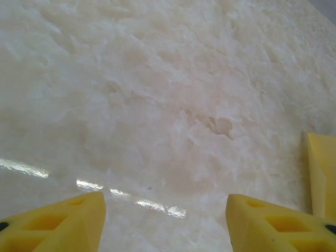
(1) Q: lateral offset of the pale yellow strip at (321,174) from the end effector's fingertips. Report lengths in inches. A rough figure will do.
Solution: Right: 9 inches.
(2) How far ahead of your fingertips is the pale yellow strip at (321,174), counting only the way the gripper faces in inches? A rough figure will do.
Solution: 6 inches.
